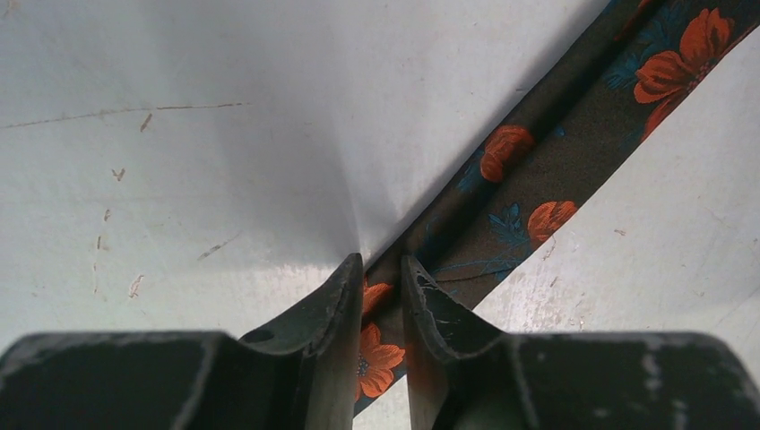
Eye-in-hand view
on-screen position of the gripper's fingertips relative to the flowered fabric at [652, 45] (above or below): below
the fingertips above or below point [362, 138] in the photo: below
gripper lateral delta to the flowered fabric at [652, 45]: right: 9 centimetres
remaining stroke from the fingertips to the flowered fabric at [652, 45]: 4 centimetres
